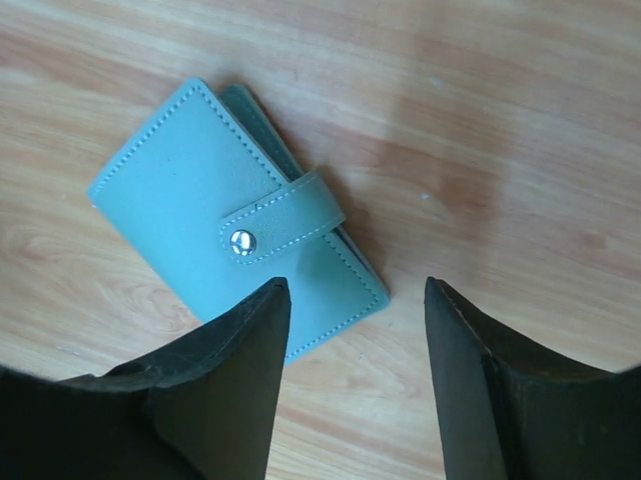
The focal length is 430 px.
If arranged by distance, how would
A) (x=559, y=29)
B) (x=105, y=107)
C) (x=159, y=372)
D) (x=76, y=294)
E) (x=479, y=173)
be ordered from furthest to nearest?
(x=76, y=294)
(x=105, y=107)
(x=479, y=173)
(x=559, y=29)
(x=159, y=372)

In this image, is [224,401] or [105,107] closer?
[224,401]

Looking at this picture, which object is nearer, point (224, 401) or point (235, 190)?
point (224, 401)

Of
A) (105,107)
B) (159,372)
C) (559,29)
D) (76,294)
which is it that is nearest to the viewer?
(159,372)

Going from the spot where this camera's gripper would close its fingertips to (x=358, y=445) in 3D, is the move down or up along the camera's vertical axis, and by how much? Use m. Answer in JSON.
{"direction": "down", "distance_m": 0.088}

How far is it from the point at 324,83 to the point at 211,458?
12.0 cm

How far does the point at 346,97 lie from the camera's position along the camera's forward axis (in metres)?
0.149

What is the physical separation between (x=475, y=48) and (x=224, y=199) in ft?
0.324

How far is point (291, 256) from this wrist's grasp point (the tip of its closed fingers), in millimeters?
23

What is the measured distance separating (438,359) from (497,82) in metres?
0.090

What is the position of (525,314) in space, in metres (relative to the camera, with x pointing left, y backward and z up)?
(-0.083, -0.167, -0.030)

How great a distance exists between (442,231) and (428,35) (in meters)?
0.069

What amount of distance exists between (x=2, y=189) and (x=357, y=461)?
213 millimetres

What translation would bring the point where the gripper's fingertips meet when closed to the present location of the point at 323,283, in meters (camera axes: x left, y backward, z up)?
(0.005, -0.013, 0.001)

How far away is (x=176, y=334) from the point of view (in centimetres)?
21.4

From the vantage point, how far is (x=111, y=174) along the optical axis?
0.166m

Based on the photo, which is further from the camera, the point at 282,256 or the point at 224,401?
the point at 282,256

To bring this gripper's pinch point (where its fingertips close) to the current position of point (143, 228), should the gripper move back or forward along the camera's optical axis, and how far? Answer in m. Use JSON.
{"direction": "forward", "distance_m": 0.022}

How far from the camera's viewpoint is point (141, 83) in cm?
16.5

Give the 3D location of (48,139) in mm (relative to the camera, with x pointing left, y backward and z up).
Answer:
(111, -185, 41)

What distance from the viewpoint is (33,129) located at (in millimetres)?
185

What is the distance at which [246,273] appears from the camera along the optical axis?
167mm

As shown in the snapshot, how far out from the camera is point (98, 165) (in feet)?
0.605

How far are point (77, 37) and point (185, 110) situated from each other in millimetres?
54

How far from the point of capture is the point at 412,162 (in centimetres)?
15.3

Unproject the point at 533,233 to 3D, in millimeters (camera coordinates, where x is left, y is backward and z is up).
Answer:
(-79, -153, 2)

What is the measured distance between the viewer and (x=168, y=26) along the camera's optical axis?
0.154 metres
